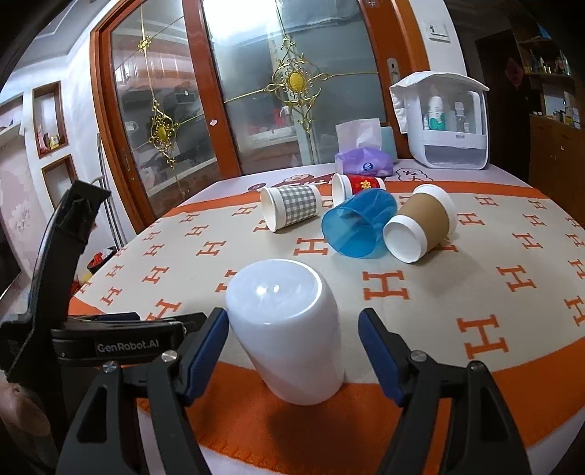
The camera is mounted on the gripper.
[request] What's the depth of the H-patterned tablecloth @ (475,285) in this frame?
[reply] Its depth is about 17.4 cm.
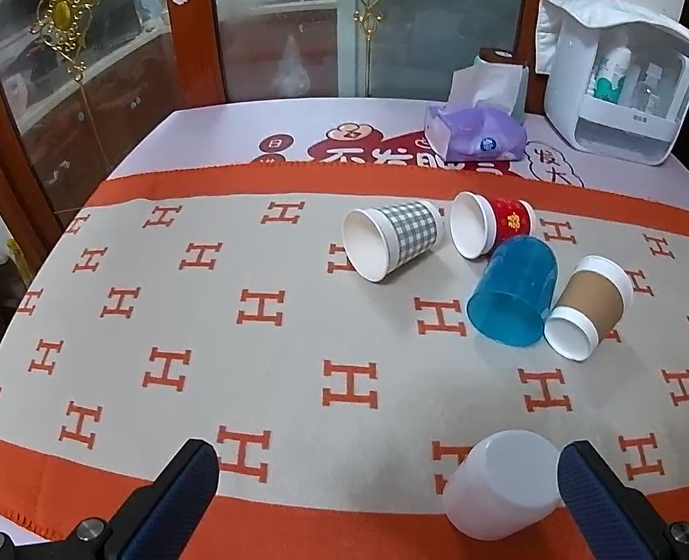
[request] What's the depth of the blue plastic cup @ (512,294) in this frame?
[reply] Its depth is about 31.4 cm.
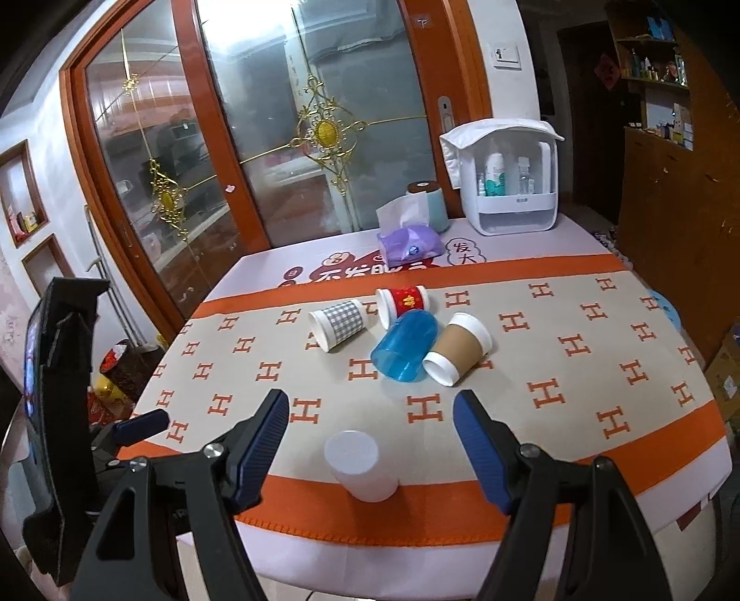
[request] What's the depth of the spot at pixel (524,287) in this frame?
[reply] Its depth is about 49.4 cm.
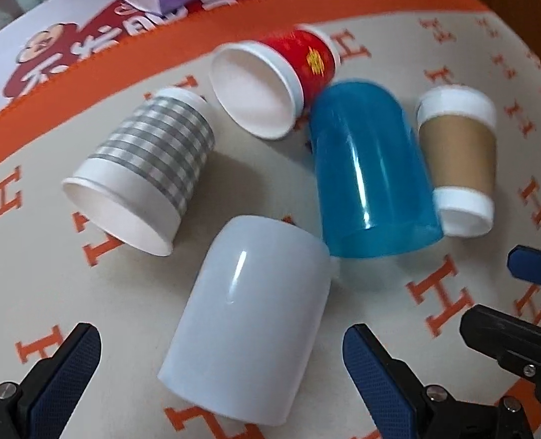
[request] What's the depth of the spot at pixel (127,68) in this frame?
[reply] Its depth is about 24.0 cm.
